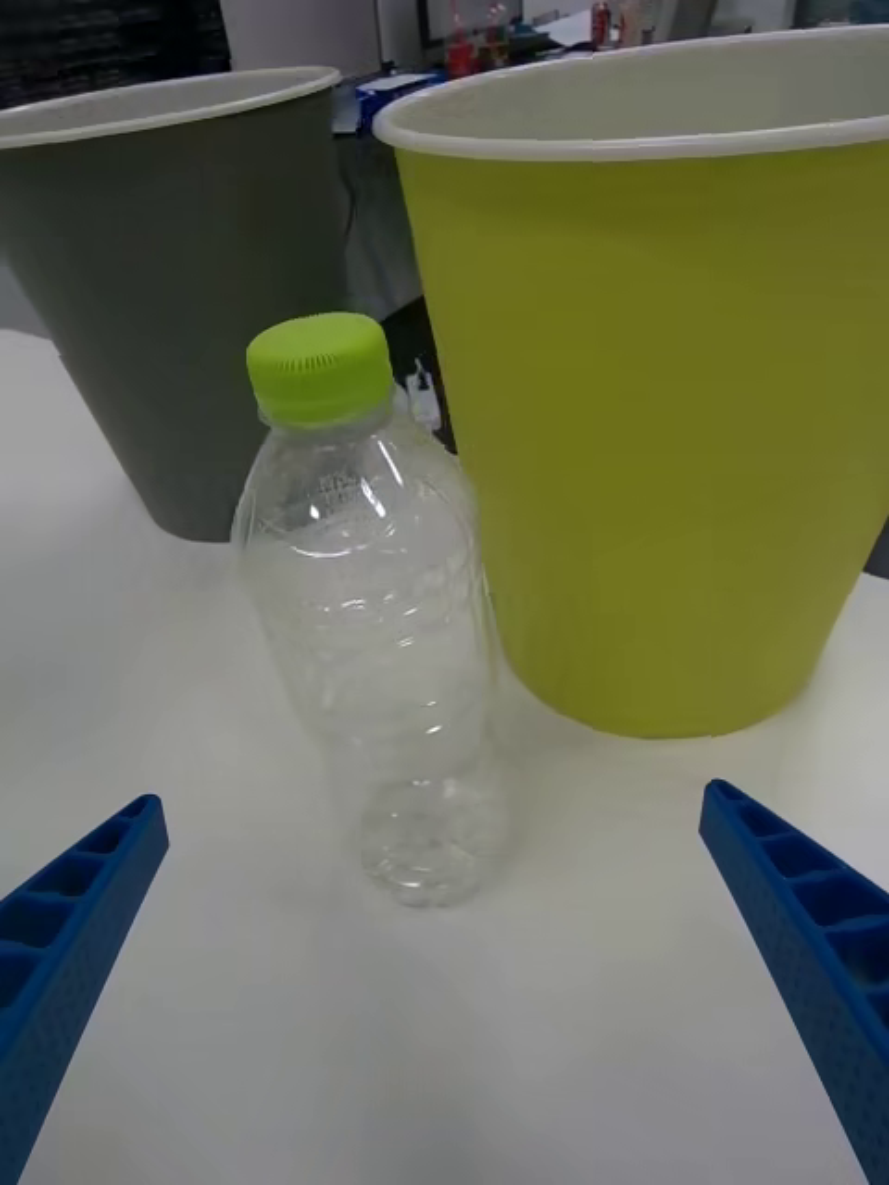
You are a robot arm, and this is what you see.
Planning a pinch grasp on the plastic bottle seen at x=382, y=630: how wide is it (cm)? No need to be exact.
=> 6 cm
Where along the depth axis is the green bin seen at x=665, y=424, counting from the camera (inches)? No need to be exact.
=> 8 in
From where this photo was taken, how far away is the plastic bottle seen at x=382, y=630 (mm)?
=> 176 mm
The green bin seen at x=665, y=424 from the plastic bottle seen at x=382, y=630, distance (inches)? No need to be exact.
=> 4 in
